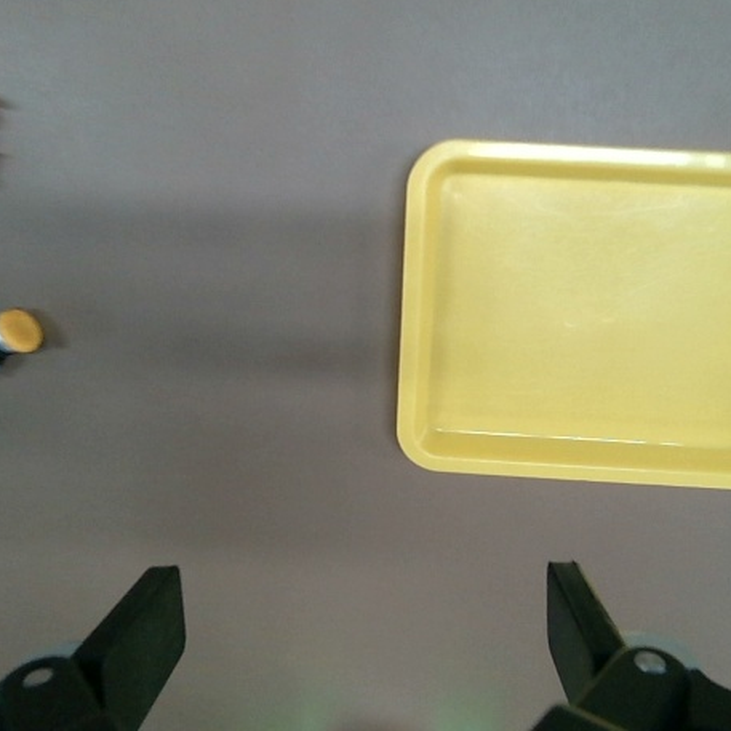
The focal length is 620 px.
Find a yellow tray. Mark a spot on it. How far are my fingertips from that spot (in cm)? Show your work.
Where the fingertips would meet: at (366, 575), depth ≈ 16.4 cm
Yellow tray: at (627, 331), depth ≈ 50.3 cm
Ahead = object depth − fingertip depth = 50.3 − 16.4 = 33.9 cm
Right of the fingertips ≈ 19.0 cm
Down from the fingertips ≈ -7.4 cm
Total distance = √(ahead² + right² + down²) = √(33.9² + 19.0² + (-7.4)²) = 39.6 cm
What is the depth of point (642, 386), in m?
0.515
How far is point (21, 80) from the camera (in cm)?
47.0
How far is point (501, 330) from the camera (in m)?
0.507
